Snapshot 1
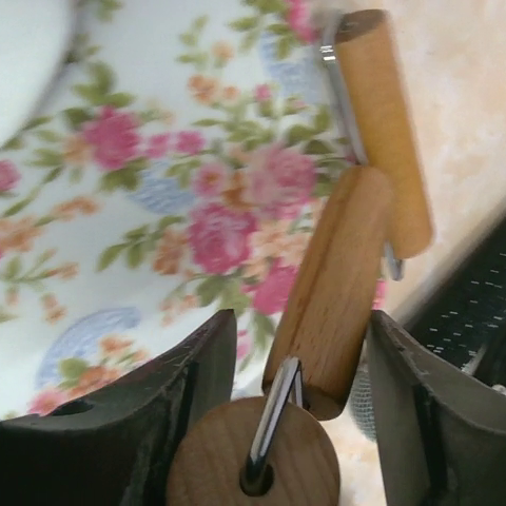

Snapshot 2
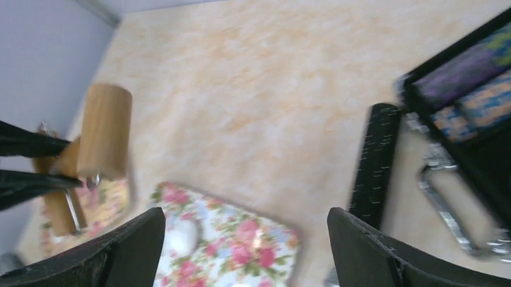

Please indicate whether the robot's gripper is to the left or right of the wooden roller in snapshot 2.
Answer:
Right
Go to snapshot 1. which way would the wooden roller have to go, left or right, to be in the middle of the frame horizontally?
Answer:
Left
